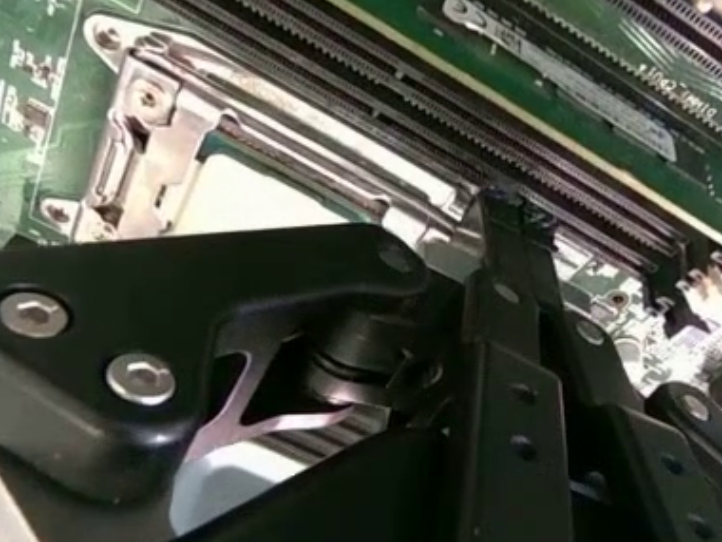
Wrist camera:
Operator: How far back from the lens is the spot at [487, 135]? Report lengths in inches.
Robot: 5.8 in.
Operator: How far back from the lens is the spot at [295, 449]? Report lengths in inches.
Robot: 9.7 in.
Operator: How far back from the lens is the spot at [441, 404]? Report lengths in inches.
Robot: 3.8 in.
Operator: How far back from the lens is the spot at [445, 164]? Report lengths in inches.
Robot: 6.2 in.
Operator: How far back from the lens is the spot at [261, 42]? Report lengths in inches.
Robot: 5.8 in.
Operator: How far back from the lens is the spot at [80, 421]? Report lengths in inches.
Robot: 2.7 in.
